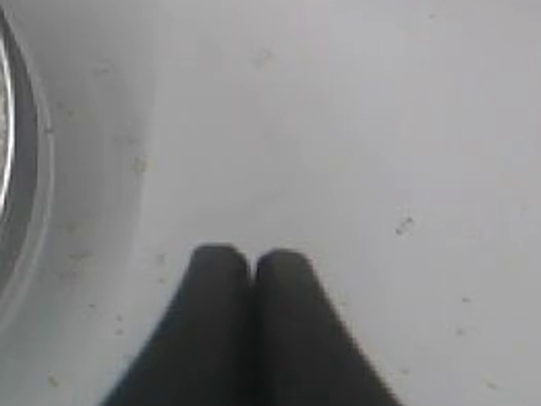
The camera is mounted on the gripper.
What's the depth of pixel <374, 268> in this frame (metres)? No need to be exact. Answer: ~0.37 m
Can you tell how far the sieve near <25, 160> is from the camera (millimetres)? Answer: ~364 mm
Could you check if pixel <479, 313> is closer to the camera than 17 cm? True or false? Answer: false
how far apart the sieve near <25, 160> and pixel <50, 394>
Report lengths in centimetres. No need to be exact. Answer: ~8 cm
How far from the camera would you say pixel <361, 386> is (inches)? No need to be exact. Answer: ~4 in
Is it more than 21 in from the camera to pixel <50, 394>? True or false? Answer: false
